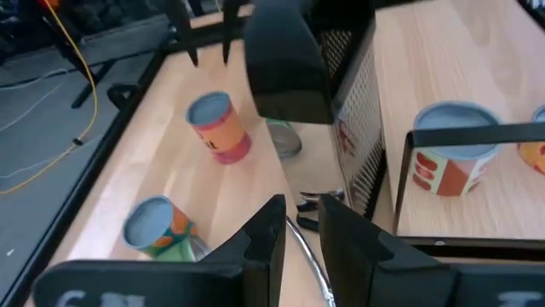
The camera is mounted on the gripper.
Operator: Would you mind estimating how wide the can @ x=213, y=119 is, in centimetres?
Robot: 5.8
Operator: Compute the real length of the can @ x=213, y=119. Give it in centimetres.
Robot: 10.3
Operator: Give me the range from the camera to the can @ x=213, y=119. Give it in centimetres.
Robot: 35.6
